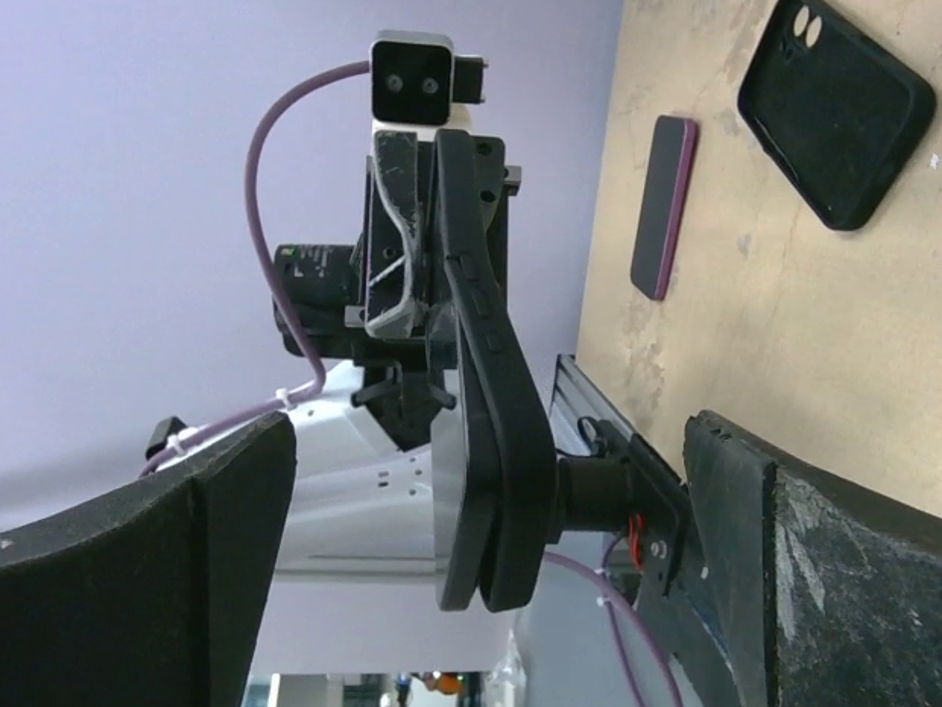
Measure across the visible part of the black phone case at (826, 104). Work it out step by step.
Actual size ≈ 7.9 cm
Opposite edges: (778, 166), (875, 43)
Size in the image = √((875 − 778)² + (166 − 43)²) = 157 px
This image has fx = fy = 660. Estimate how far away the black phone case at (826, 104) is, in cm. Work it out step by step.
Distance = focal length × actual size ÷ size in the image = 660 × 7.9 ÷ 157 = 33.2 cm
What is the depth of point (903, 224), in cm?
29.5
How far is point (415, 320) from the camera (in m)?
0.273
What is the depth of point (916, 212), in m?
0.288
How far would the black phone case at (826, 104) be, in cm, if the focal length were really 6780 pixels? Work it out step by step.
Distance = focal length × actual size ÷ size in the image = 6780 × 7.9 ÷ 157 = 341.2 cm
